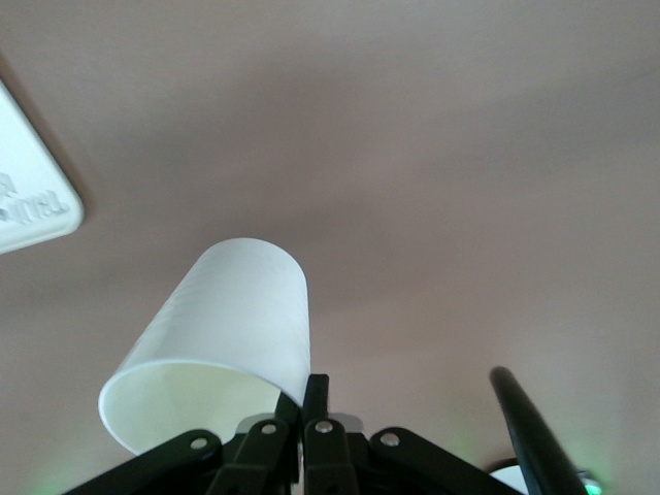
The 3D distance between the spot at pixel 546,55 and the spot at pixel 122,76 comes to 347 millimetres.
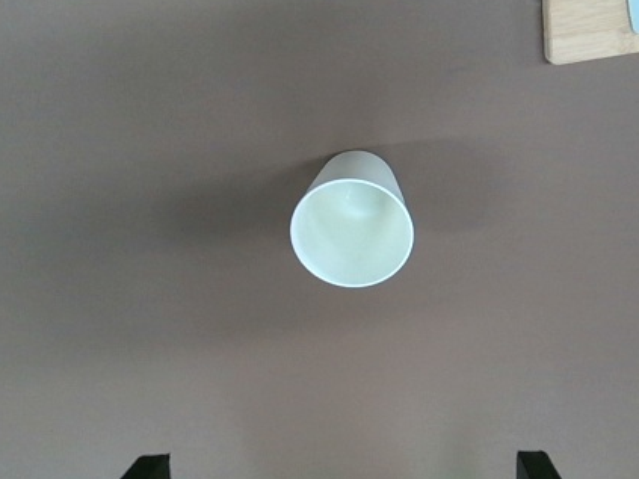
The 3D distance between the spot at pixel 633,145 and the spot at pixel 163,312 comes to 391 millimetres.
